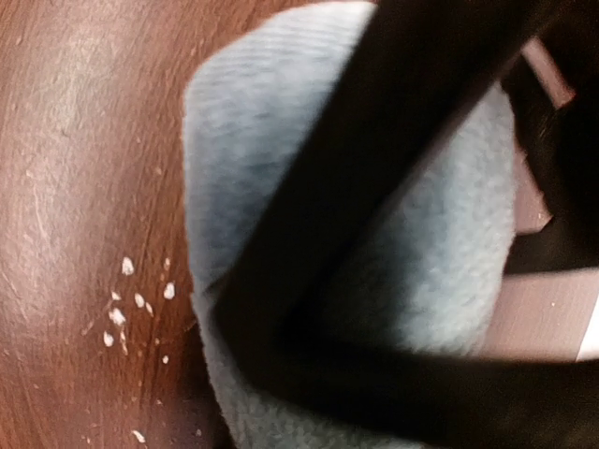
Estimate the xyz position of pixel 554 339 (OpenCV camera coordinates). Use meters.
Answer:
(0.269, 0.125, 0.250)

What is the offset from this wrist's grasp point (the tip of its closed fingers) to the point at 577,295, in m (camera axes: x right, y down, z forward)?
(0.309, 0.028, 0.169)

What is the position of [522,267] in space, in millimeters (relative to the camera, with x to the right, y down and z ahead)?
(62, 13, 75)

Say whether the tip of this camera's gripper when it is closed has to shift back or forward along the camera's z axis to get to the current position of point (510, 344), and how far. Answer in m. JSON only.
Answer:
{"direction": "forward", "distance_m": 0.092}

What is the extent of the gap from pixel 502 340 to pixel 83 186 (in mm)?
234

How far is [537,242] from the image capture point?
73 millimetres

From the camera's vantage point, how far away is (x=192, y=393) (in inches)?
3.42

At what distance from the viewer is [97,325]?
0.071 metres

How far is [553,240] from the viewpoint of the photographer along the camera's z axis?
0.069 meters

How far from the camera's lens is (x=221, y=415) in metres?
0.093

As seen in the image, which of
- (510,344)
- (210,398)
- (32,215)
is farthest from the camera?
(510,344)

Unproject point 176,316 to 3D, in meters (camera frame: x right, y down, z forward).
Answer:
(-0.036, 0.026, 0.081)

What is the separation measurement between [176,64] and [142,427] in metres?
0.111

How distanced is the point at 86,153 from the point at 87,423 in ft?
0.277

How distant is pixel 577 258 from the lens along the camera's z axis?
6.5cm

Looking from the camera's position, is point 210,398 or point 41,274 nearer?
point 41,274

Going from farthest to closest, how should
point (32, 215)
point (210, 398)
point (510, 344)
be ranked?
point (510, 344) > point (210, 398) > point (32, 215)

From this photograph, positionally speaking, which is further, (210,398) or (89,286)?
(210,398)

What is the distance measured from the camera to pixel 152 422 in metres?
0.082

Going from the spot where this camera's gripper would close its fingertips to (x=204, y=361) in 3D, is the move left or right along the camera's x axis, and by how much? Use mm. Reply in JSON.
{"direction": "left", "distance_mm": 32}

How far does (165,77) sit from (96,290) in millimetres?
58

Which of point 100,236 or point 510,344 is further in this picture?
point 510,344

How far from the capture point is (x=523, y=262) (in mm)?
75

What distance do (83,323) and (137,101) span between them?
0.061 metres

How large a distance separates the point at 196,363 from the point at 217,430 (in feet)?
0.105

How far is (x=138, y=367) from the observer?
7.8 cm

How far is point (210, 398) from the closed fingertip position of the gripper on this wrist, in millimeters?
33
